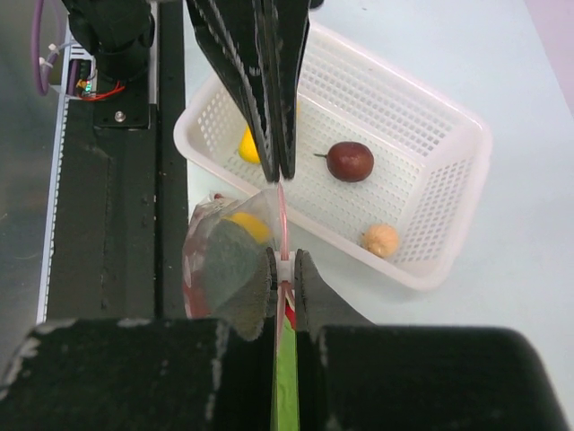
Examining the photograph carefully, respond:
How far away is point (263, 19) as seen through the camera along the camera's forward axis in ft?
0.384

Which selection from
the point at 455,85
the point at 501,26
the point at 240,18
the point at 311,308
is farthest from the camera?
the point at 501,26

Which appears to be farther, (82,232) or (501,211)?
(501,211)

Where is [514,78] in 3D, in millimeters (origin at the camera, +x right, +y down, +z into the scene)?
(419, -261, 652)

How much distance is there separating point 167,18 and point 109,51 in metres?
0.182

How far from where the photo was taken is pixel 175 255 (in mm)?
450

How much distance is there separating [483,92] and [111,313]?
0.691 m

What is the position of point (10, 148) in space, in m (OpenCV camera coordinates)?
(-0.367, -0.090, 0.453)

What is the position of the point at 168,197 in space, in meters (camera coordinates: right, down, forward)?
(-0.166, -0.027, 0.473)

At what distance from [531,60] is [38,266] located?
89.0 cm

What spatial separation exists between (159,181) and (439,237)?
14.74 inches

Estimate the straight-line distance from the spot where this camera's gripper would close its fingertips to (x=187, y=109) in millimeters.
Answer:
308

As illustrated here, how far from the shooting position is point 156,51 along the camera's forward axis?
1.763 ft

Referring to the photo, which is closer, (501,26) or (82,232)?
(82,232)

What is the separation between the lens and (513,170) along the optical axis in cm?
58.2

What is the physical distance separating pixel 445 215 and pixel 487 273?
0.467 feet

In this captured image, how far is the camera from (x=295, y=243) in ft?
1.578

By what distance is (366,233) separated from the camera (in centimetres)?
47.5

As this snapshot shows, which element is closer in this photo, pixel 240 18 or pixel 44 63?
pixel 240 18

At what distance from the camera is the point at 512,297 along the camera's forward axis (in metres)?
0.506

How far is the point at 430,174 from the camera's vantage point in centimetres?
52.9

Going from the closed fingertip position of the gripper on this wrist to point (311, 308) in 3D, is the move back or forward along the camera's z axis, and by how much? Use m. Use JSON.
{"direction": "back", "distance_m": 0.063}

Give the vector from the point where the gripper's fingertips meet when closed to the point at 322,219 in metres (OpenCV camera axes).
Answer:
(0.044, -0.014, 0.338)

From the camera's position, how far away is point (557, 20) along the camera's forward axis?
0.665 meters

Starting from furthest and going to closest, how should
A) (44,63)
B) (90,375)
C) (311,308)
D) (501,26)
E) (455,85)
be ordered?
(501,26) > (455,85) > (44,63) > (311,308) > (90,375)

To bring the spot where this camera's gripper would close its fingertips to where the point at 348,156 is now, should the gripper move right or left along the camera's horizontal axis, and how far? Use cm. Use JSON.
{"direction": "right", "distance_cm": 7.7}

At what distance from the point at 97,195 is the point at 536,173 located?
2.238 ft
